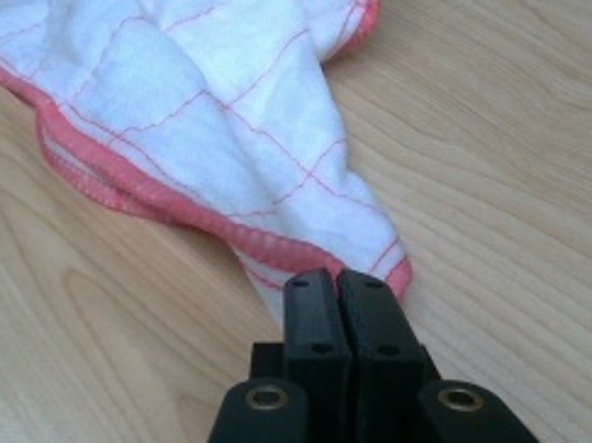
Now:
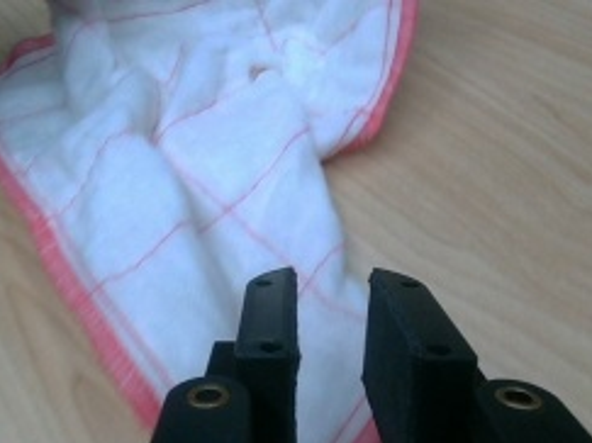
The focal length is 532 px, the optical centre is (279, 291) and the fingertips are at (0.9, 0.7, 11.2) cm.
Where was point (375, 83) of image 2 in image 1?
out of view
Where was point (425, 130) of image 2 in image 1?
[412, 35]
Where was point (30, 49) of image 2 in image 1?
out of view
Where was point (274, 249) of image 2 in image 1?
[276, 141]
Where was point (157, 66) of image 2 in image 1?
out of view
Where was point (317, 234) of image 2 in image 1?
[319, 128]
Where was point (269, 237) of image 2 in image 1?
[270, 130]
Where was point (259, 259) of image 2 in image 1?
[262, 147]
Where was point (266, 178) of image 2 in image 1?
[266, 77]
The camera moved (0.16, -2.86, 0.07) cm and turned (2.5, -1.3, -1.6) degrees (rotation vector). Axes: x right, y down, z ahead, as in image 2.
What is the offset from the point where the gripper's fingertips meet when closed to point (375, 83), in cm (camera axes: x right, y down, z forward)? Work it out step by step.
Same point in image 1: out of view, so can't triangulate
Estimated depth ~ 21.6 cm
Right of the camera = (x - centre x) * depth / focal length = (375 - 279) * 21.6 / 532 = 3.9 cm
Down from the camera = (y - centre y) * depth / focal length = (83 - 291) * 21.6 / 532 = -8.4 cm
From the fingertips = (right, down, depth) - fingertips = (3.9, -8.4, 21.6) - (0.9, 0.7, 11.2) = (3.0, -9.1, 10.4) cm
Between the fingers? no
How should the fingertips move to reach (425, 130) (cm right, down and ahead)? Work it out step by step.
Same point in image 1: (412, 35)
Lens distortion: small
Without the rotation = (412, 35) rotated by (-2.5, 1.3, 1.6) degrees = (429, 65)
Parallax in y = 65 - 130 = -65 px
Pixels from centre = 65 - 291 = -226 px
Depth = (focal length * move down - pixels from centre * move ahead) / parallax = (532 * (-2.86) - (-226) * 0.07) / (-65) = (-1521.52 - (-15.82)) / (-65) = -1505.7 / (-65) = 23.2 cm
Right of the camera = (x - centre x) * depth / focal length = (425 - 279) * 23.2 / 532 = 6.4 cm
Down from the camera = (y - centre y) * depth / focal length = (130 - 291) * 23.2 / 532 = -7.0 cm
From the fingertips = (right, down, depth) - fingertips = (6.4, -7.0, 23.2) - (0.9, 0.7, 11.2) = (5.5, -7.7, 12.0) cm
Between the fingers? no
